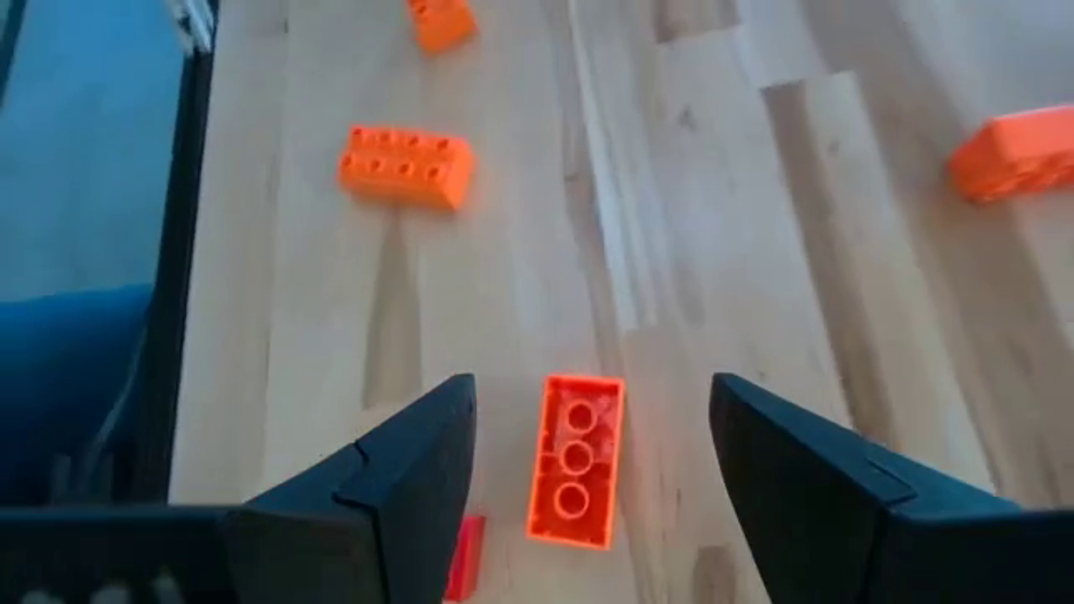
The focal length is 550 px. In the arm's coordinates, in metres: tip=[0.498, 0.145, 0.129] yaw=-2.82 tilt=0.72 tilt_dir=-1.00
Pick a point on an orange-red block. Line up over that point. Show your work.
Orange-red block: at (576, 460)
Going straight down, the gripper lands at: (636, 446)
Error right in the image ≈ -0.023 m
Error up in the image ≈ -0.007 m
Image right, in the arm's axes = (cos(yaw), sin(yaw)) = (cos(-2.82), sin(-2.82)) = (-0.949, -0.316)
Image up, in the arm's axes = (-sin(yaw), cos(yaw)) = (0.316, -0.949)
Move = error right × image right + error up × image up = -0.023 × (-0.949, -0.316) + (-0.007) × (0.316, -0.949) = (0.020, 0.014) m
New position = tip + move = (0.498, 0.145) + (0.020, 0.014) = (0.518, 0.159) m
Length of the move = √(0.020² + 0.014²) = 0.024 m
Lined up to begin with (within 0.02 m)? 0.024 ≥ 0.02, so no
